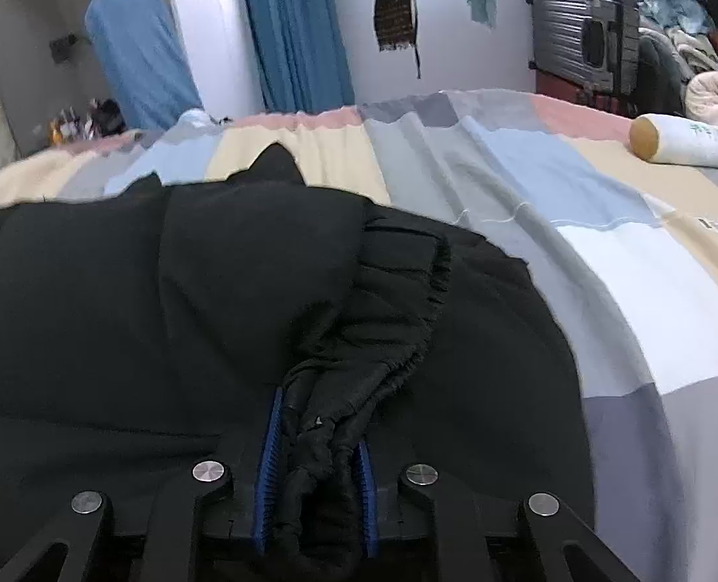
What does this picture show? A gripper with blue-lined fingers is at a gathered edge of a black garment lying on a bed with a multicoloured patchwork cover, with blue curtains and luggage in the background.
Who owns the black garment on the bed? Can't tell from the photo.
How far does point (59, 180) lie from the point of view of this shot? 53.4 cm
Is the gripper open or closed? It is partly closed, with bunched black fabric between its fingers.
Compared to point (46, 411), how much farther from the lens is point (250, 23)? 136.5 cm
